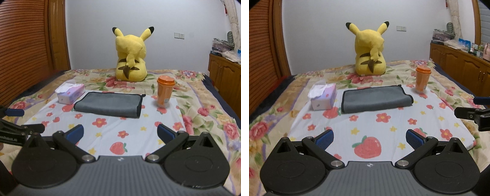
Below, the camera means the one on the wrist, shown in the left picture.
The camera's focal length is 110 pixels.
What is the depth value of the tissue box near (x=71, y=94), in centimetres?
52.8
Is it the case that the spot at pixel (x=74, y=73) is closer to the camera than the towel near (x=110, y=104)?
no
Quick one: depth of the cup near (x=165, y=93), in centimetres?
45.4
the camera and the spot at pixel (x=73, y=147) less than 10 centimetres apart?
yes
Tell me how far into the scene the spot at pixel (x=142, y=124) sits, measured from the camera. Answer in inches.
15.9
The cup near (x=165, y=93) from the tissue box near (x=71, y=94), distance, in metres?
0.450
